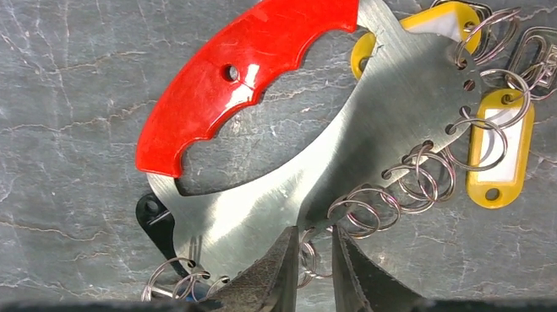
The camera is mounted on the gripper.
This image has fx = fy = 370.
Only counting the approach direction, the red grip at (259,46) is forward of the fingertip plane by 5 centimeters.
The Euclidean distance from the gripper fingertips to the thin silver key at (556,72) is 11 centimeters.
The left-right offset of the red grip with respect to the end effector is 2 centimeters to the left.
